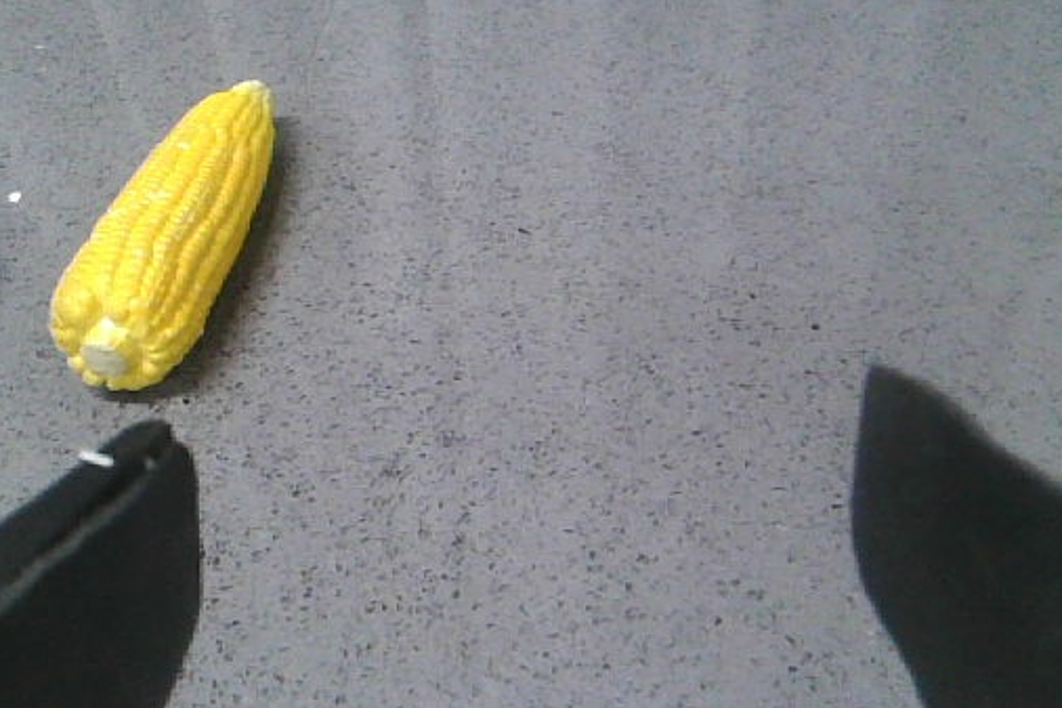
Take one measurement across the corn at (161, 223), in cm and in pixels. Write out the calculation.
Actual size ~ 4.7 cm
Opposite edges: (120, 196), (227, 269)
Size in pixels = sqrt((227 - 120)**2 + (269 - 196)**2) = 130 px
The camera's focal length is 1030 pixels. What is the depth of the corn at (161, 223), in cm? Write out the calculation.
Depth = focal length * actual size / size in pixels = 1030 * 4.7 / 130 = 37.2 cm
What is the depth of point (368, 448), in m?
0.351
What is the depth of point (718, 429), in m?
0.355
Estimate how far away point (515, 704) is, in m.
0.281
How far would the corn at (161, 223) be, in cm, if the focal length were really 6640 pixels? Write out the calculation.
Depth = focal length * actual size / size in pixels = 6640 * 4.7 / 130 = 240.1 cm
